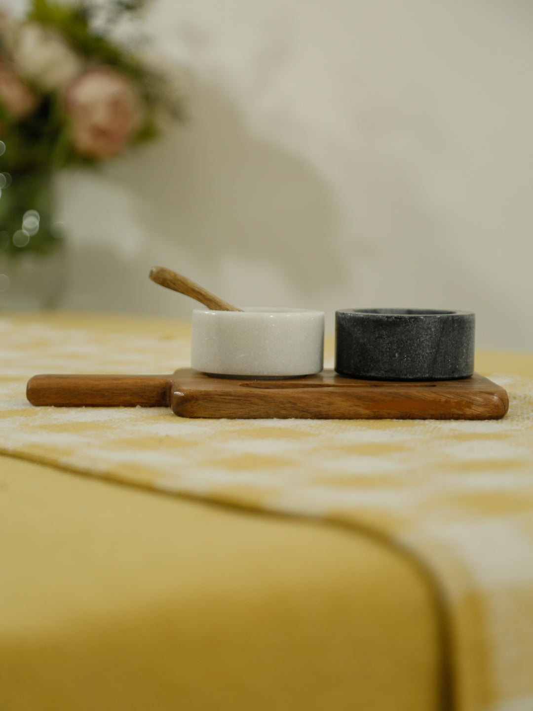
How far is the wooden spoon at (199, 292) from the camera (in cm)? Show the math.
Edge pixels: (151, 268), (240, 310)
Actual span across the line of sight ~ 8.8 cm
Span in pixels = sqrt((240 - 151)**2 + (310 - 268)**2) = 98 px
Focal length ~ 760 px
Distance = focal length * actual span / span in pixels = 760 * 8.8 / 98 = 68.2 cm
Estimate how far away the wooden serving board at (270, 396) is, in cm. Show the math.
Edge pixels: (27, 390), (509, 399)
Actual span across the line of sight ~ 36.8 cm
Span in pixels = sqrt((509 - 27)**2 + (399 - 390)**2) = 482 px
Distance = focal length * actual span / span in pixels = 760 * 36.8 / 482 = 58.0 cm
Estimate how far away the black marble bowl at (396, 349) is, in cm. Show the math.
Edge pixels: (335, 344), (474, 345)
Actual span across the line of sight ~ 11.6 cm
Span in pixels = sqrt((474 - 335)**2 + (345 - 344)**2) = 139 px
Distance = focal length * actual span / span in pixels = 760 * 11.6 / 139 = 63.4 cm
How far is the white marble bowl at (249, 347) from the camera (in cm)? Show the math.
Edge pixels: (190, 339), (324, 344)
Actual span across the line of sight ~ 11.1 cm
Span in pixels = sqrt((324 - 190)**2 + (344 - 339)**2) = 134 px
Distance = focal length * actual span / span in pixels = 760 * 11.1 / 134 = 63.0 cm
